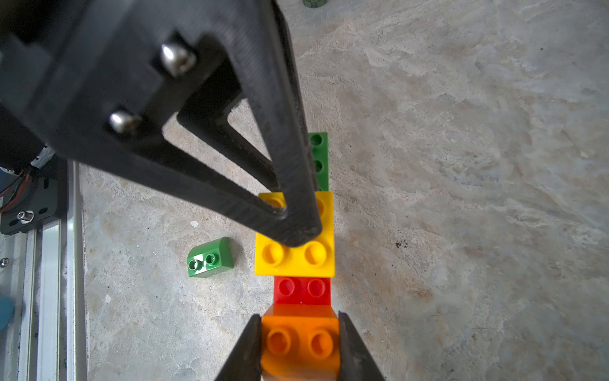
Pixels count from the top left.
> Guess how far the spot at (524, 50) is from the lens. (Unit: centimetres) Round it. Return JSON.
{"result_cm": 28}
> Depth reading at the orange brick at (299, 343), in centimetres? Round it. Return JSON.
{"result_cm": 8}
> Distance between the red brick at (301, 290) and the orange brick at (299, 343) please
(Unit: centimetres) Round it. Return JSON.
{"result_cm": 2}
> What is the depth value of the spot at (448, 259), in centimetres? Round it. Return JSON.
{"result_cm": 21}
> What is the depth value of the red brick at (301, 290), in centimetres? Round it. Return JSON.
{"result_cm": 9}
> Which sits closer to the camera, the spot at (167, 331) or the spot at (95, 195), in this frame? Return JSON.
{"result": "spot at (167, 331)"}
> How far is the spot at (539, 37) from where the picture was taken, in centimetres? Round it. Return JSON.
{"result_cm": 28}
